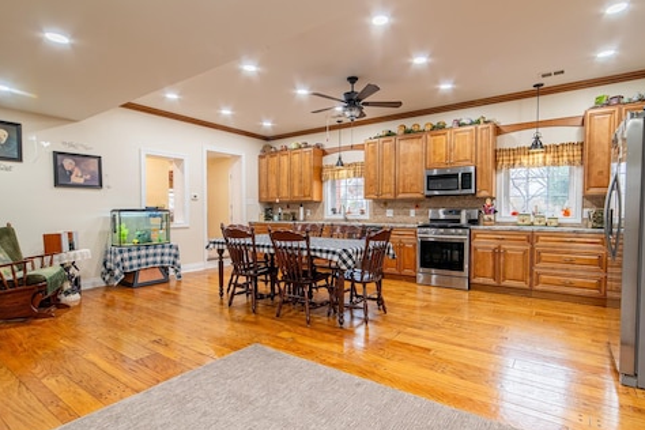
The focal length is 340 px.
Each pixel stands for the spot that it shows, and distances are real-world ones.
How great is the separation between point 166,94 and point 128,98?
96cm

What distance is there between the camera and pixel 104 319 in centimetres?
357

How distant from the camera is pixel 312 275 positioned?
12.0 feet

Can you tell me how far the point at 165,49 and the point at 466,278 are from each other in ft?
14.3

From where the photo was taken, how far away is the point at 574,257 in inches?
159

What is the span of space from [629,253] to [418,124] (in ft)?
12.8

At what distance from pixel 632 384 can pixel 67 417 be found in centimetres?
340

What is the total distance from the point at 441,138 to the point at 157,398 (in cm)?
473

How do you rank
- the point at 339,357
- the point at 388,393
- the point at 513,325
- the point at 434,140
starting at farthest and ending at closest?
the point at 434,140 → the point at 513,325 → the point at 339,357 → the point at 388,393

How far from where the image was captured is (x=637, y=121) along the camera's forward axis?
6.97ft

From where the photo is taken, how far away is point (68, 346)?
2.88m

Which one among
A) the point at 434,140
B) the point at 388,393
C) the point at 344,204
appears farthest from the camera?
the point at 344,204

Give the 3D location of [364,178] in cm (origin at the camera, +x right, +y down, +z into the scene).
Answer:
(76, -65, 620)

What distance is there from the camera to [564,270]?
411 centimetres

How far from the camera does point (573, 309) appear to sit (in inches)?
151

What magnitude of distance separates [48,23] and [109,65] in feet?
2.26

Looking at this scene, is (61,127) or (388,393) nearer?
(388,393)

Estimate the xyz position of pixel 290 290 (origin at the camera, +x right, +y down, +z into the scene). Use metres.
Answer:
(-0.39, 0.93, 4.19)

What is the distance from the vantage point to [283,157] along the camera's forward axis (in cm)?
704

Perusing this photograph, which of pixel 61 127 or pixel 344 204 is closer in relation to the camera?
pixel 61 127

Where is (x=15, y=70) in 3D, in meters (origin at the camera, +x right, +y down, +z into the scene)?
(-2.78, -1.31, 3.12)

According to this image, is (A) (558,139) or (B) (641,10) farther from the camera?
(A) (558,139)

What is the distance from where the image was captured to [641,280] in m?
2.10
